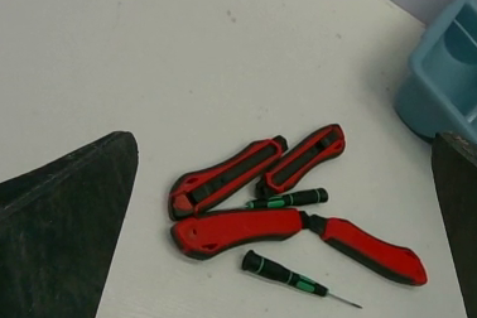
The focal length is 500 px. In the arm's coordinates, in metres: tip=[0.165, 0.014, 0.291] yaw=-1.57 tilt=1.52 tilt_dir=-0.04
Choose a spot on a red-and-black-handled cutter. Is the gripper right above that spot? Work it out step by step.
Red-and-black-handled cutter: pixel (200, 189)
Where the gripper would land: (66, 316)
Error right in the image ~ 0.085 m
Error up in the image ~ 0.115 m
Image right, in the arm's axes = (cos(yaw), sin(yaw)) = (cos(-1.57), sin(-1.57)) = (0.001, -1.000)
Image up, in the arm's axes = (-sin(yaw), cos(yaw)) = (1.000, 0.001)
Move = error right * image right + error up * image up = 0.085 * (0.001, -1.000) + 0.115 * (1.000, 0.001) = (0.115, -0.085) m
New position = tip + move = (0.165, 0.014) + (0.115, -0.085) = (0.280, -0.071) m
Length of the move = sqrt(0.115**2 + (-0.085)**2) = 0.143 m
Lined up (within 0.02 m)? 0.143 >= 0.02, so no
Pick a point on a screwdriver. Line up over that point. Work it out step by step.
Screwdriver: pixel (255, 264)
Where the gripper would land: (66, 316)
Error right in the image ~ 0.150 m
Error up in the image ~ 0.058 m
Image right, in the arm's axes = (cos(yaw), sin(yaw)) = (cos(-1.57), sin(-1.57)) = (0.001, -1.000)
Image up, in the arm's axes = (-sin(yaw), cos(yaw)) = (1.000, 0.001)
Move = error right * image right + error up * image up = 0.150 * (0.001, -1.000) + 0.058 * (1.000, 0.001) = (0.058, -0.150) m
New position = tip + move = (0.165, 0.014) + (0.058, -0.150) = (0.223, -0.136) m
Length of the move = sqrt(0.058**2 + (-0.150)**2) = 0.161 m
Lined up before moving (within 0.02 m)? 0.161 >= 0.02, so no
